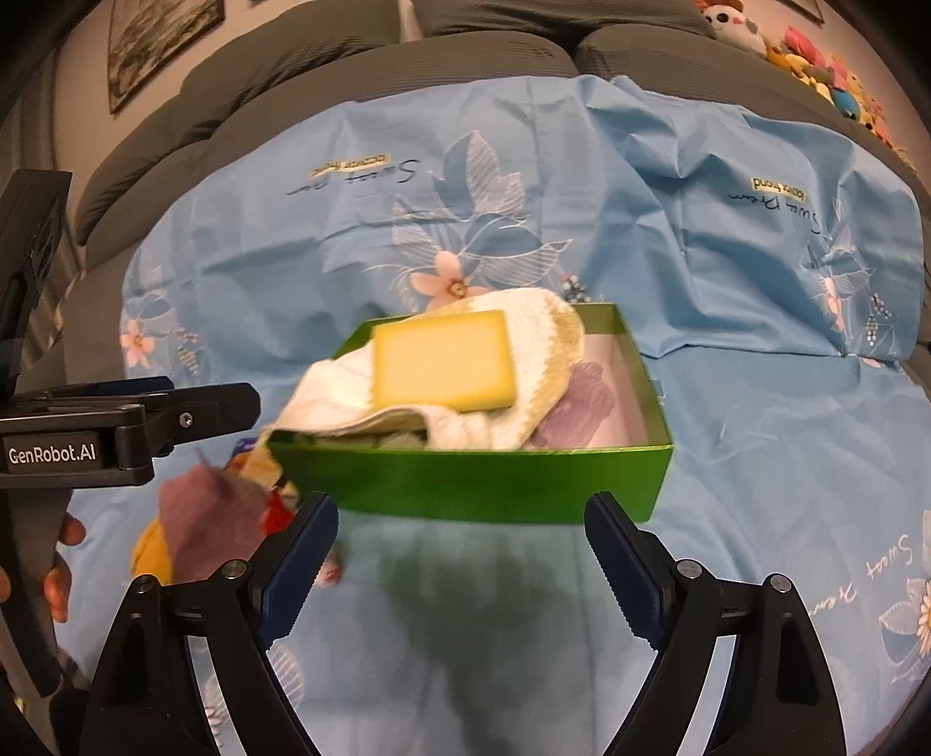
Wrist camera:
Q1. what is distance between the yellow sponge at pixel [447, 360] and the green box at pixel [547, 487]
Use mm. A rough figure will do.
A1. The yellow sponge at pixel [447, 360] and the green box at pixel [547, 487] are 98 millimeters apart.

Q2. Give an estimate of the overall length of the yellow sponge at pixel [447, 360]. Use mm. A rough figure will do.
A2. The span of the yellow sponge at pixel [447, 360] along its longest direction is 90 millimeters.

